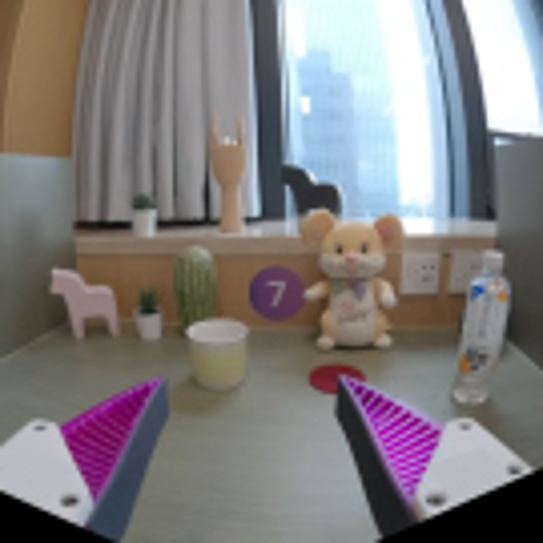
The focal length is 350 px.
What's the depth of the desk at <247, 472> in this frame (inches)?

Around 13 inches.

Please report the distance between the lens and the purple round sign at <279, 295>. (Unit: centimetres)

74 centimetres.

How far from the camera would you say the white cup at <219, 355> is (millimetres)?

It's roughly 493 millimetres from the lens.

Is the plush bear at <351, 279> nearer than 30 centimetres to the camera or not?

no

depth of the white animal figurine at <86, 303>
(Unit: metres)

The camera is 0.66 metres from the white animal figurine at <86, 303>.

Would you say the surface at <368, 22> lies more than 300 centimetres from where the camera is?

no

